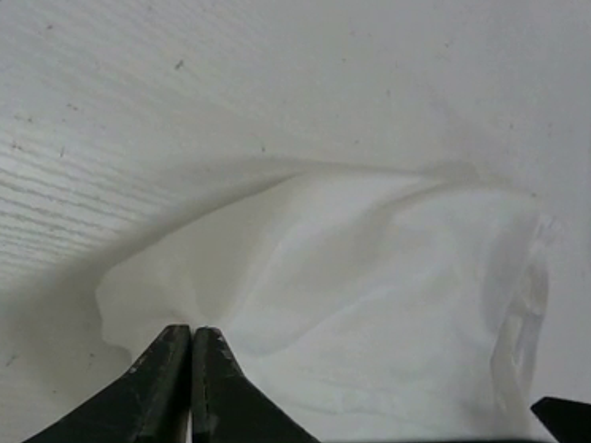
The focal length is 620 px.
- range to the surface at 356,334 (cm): 31
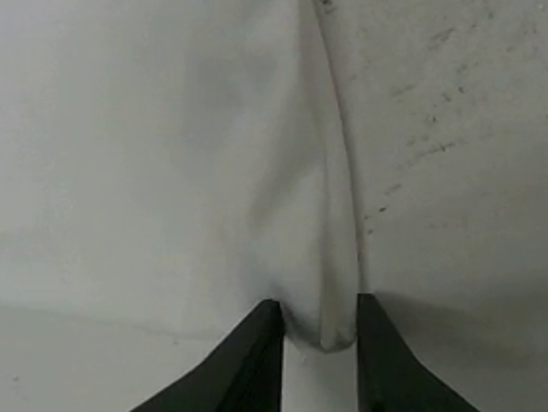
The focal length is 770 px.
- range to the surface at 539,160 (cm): 12
